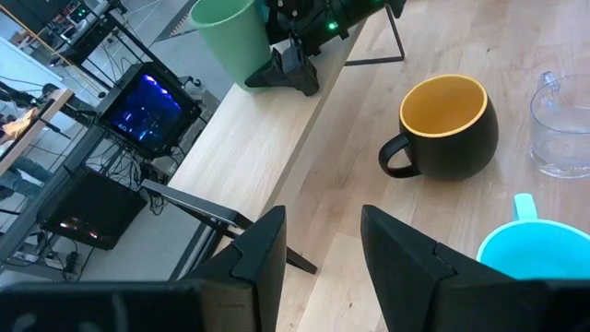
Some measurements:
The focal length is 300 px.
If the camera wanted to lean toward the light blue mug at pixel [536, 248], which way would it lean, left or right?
Right.
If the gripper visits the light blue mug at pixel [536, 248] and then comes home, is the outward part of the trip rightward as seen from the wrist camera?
Yes.
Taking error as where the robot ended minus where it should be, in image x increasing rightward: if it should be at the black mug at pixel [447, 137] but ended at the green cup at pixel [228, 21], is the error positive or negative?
Negative.
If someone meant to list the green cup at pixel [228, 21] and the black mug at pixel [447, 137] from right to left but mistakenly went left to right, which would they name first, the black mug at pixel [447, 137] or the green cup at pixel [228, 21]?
The green cup.
